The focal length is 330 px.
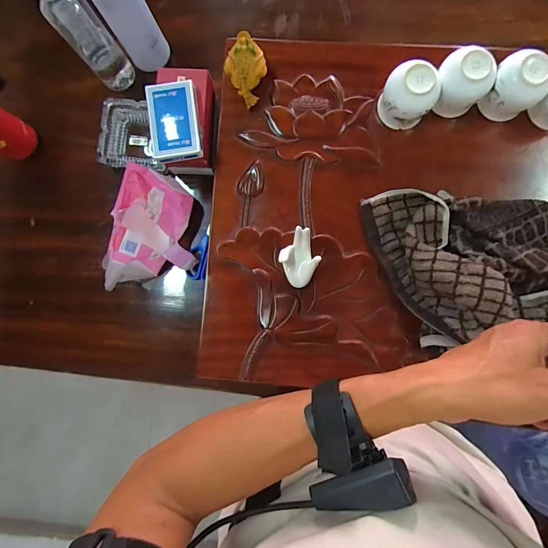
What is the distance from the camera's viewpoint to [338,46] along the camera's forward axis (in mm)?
479

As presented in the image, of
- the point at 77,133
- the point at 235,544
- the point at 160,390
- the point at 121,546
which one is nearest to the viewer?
the point at 121,546

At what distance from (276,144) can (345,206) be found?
0.14 m

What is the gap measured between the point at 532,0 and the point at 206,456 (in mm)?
801

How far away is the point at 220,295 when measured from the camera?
18.58 inches

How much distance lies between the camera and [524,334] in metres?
0.23

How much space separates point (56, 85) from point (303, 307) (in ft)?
1.97

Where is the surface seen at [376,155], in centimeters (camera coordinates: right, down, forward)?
(14.7, -17.0, 47.1)

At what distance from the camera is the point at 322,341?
0.46 meters

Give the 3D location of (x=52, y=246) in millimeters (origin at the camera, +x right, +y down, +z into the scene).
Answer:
(-395, -49, 585)

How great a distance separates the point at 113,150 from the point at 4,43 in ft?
1.00

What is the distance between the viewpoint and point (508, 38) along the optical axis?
1.717ft

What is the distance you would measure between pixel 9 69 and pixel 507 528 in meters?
0.93

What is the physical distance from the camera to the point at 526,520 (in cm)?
34.3

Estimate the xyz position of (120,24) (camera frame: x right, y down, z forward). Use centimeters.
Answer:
(-22.3, -36.2, 47.6)

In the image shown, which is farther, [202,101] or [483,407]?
[202,101]

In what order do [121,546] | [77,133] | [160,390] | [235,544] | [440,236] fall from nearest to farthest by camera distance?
[121,546]
[235,544]
[440,236]
[77,133]
[160,390]

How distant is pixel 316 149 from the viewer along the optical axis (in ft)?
1.55

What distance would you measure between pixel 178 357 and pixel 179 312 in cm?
7.4

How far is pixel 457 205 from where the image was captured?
43.1cm

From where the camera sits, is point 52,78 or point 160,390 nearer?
point 52,78

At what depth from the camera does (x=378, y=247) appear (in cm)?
46.1

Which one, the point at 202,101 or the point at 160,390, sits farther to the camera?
the point at 160,390
